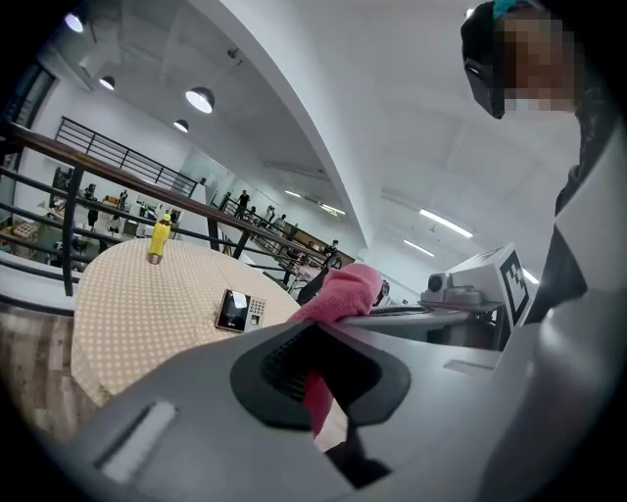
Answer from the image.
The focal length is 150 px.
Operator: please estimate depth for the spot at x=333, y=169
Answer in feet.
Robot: 7.2 ft.
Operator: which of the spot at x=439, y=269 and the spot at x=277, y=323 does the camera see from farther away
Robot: Looks like the spot at x=439, y=269.
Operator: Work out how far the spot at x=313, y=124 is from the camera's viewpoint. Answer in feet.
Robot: 4.5 ft, roughly.
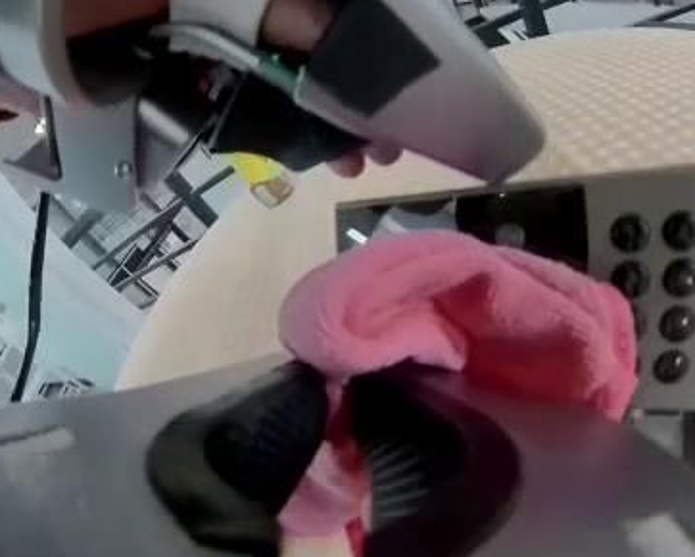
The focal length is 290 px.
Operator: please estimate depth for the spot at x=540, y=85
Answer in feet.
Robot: 1.0 ft.
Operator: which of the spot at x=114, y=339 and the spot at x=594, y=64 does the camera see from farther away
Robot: Looks like the spot at x=114, y=339.
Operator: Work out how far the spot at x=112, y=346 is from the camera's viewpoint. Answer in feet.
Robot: 4.8 ft, roughly.
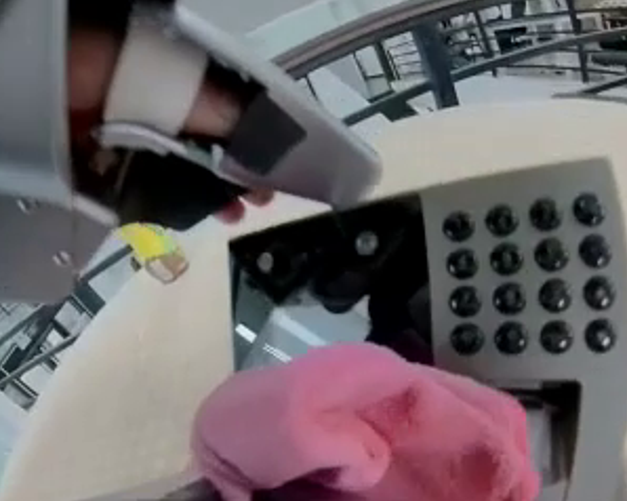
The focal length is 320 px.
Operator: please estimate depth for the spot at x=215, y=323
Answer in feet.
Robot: 1.2 ft.
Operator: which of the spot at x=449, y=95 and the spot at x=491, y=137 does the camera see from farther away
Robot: Looks like the spot at x=449, y=95.
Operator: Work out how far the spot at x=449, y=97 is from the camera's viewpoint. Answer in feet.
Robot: 3.2 ft, roughly.
